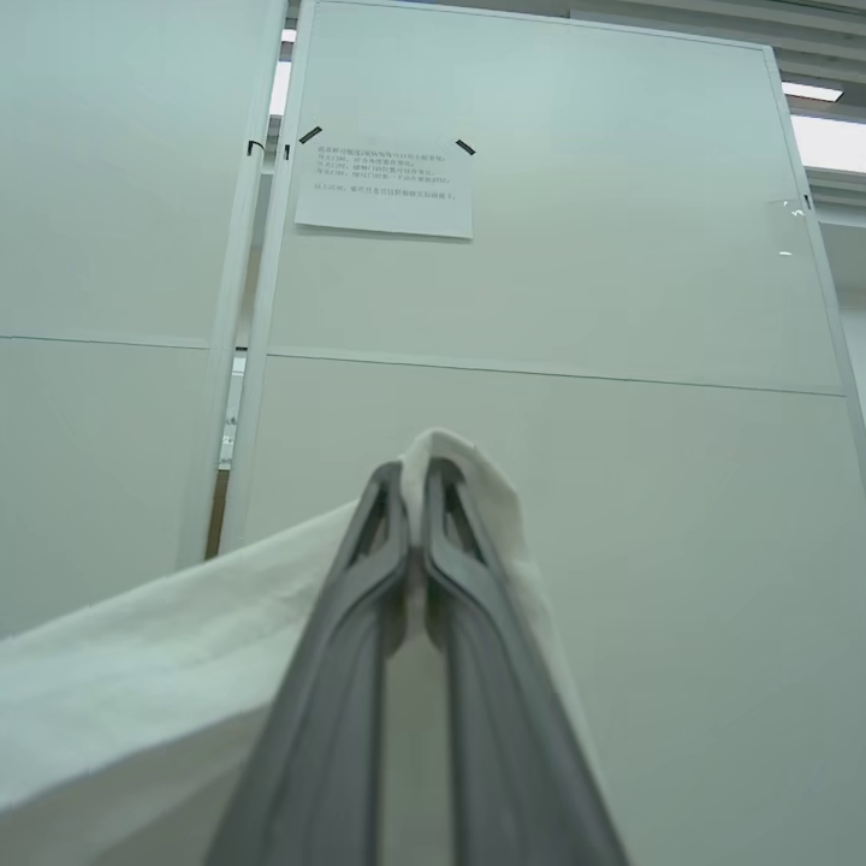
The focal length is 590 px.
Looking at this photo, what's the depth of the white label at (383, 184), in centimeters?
I'd estimate 102.5 cm.

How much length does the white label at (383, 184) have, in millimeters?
Maybe 298 mm.

